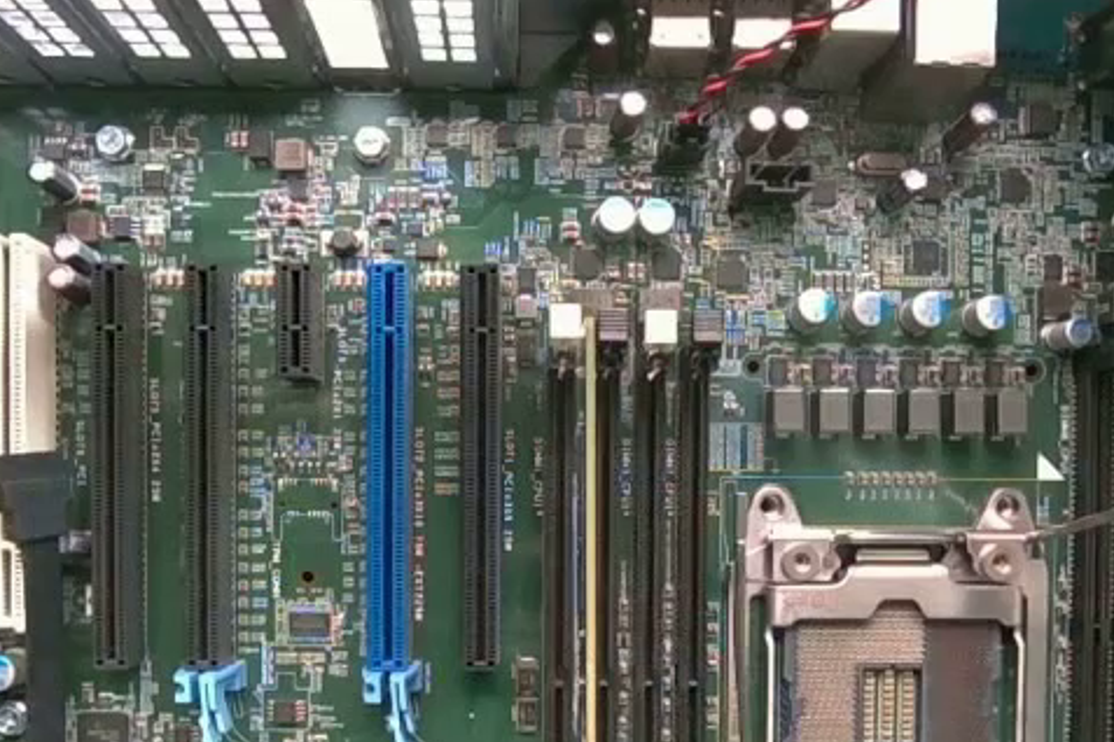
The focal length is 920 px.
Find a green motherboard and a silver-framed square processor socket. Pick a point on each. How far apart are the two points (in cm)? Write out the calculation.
Green motherboard: pixel (307, 243), depth ≈ 21.2 cm
Silver-framed square processor socket: pixel (893, 682), depth ≈ 21.5 cm
Offset in the image plane ≈ 17.1 cm
Depth offset = 21.5 - 21.2 = 0.3 cm
Distance = sqrt(offset in the image plane^2 + depth offset^2) = sqrt(17.1^2 + 0.3^2) = 17.1 cm
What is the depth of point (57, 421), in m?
0.21
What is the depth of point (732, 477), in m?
0.21
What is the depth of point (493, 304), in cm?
20.5
